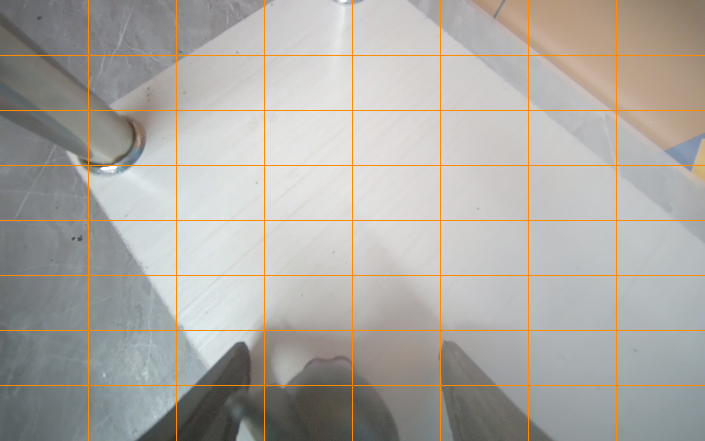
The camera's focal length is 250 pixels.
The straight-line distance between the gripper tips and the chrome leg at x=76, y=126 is thirteen centimetres.
